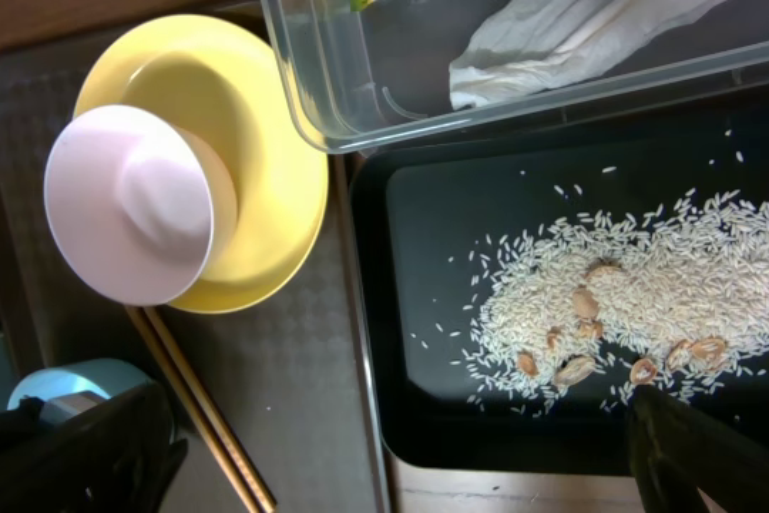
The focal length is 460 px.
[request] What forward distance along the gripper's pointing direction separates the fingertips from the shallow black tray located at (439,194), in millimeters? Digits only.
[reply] 198
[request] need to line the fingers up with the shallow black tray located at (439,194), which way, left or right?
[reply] right
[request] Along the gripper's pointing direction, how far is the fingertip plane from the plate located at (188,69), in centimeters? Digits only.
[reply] 25.0
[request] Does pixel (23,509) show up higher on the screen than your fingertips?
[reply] no
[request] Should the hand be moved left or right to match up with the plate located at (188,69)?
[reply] left
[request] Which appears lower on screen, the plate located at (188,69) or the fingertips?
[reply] the fingertips
